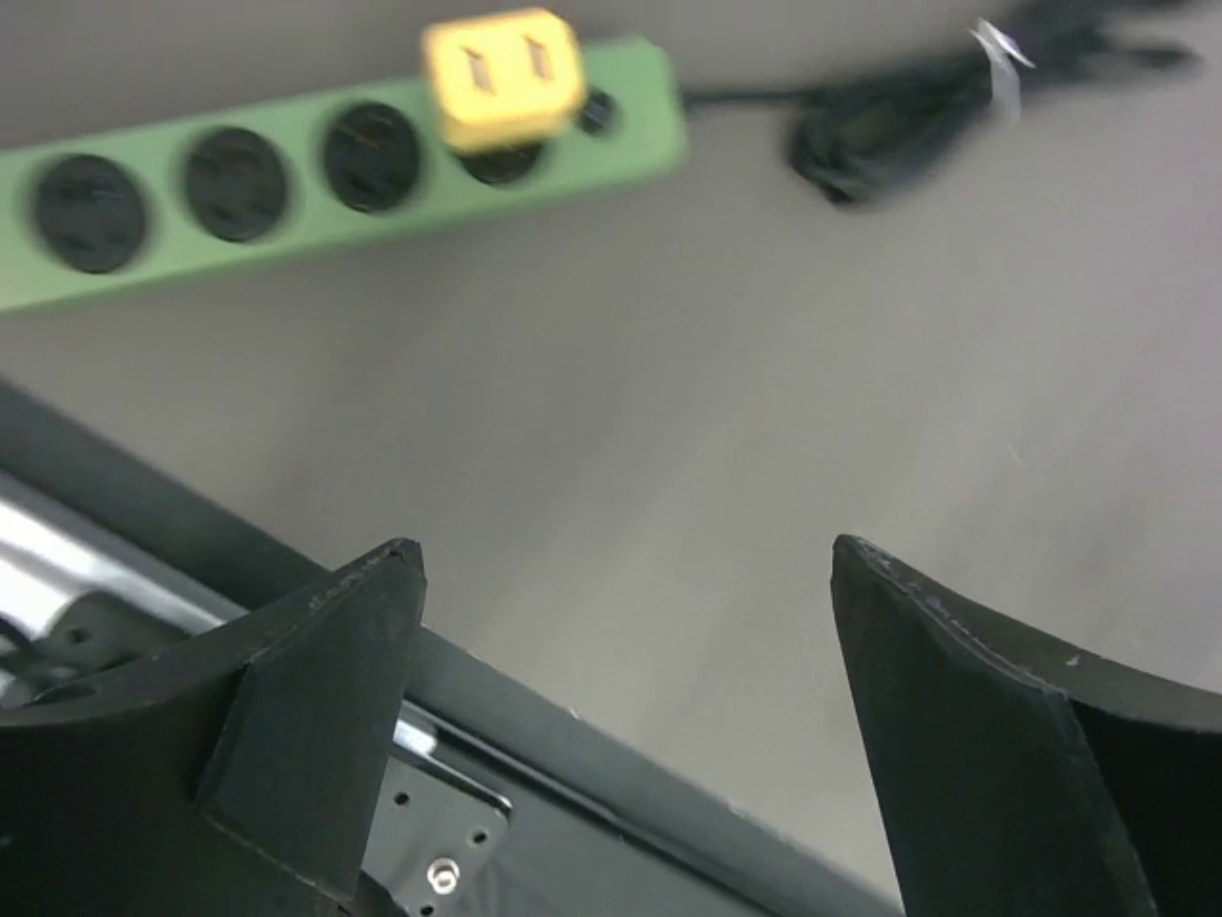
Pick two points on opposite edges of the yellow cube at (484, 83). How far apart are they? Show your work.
True size ≈ 4.4 cm
Edge pixels: (432, 92), (580, 67)
Size in pixels = √((580 − 432)² + (92 − 67)²) = 150 px
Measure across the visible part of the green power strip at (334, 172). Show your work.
True size ≈ 4.9 cm
Edge pixels: (319, 94), (348, 245)
Size in pixels = √((348 − 319)² + (245 − 94)²) = 154 px
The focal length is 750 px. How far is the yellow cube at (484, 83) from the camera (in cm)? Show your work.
Depth = focal length × true size / size in pixels = 750 × 4.4 / 150 = 22.0 cm
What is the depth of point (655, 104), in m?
0.269
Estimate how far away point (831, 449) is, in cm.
34.3
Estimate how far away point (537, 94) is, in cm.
21.4
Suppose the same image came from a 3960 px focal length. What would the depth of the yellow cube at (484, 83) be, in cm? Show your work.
Depth = focal length × true size / size in pixels = 3960 × 4.4 / 150 = 116.2 cm
